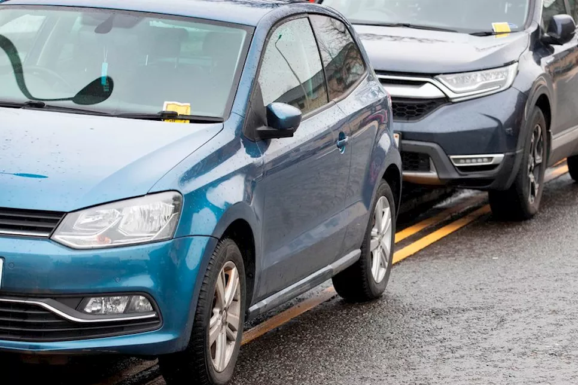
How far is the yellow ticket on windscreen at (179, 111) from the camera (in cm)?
1104.0
